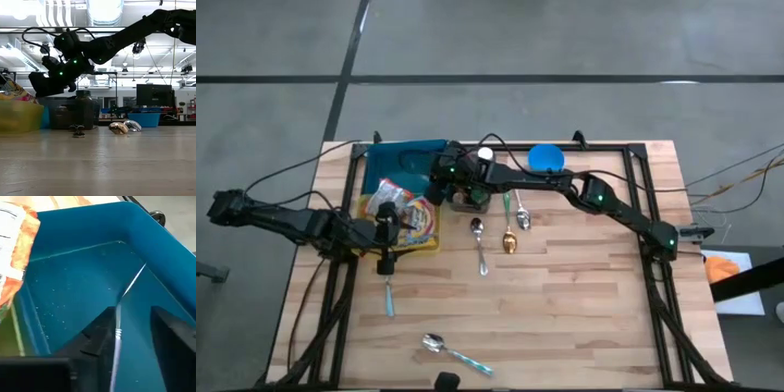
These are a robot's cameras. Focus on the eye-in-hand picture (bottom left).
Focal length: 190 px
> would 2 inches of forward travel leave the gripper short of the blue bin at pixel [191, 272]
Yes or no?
Yes
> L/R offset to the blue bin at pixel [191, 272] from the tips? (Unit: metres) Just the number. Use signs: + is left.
-0.076
